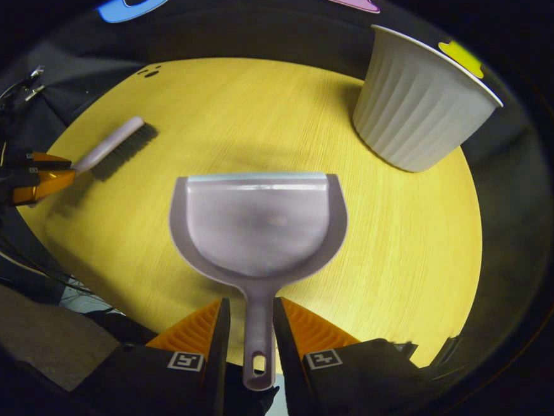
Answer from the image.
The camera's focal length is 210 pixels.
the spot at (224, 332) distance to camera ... 9.8cm
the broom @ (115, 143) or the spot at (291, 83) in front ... the broom @ (115, 143)
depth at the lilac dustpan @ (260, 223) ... 21.3cm
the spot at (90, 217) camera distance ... 22.0cm
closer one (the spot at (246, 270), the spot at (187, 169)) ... the spot at (246, 270)
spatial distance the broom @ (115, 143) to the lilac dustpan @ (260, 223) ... 26.0cm
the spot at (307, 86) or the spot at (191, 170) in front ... the spot at (191, 170)
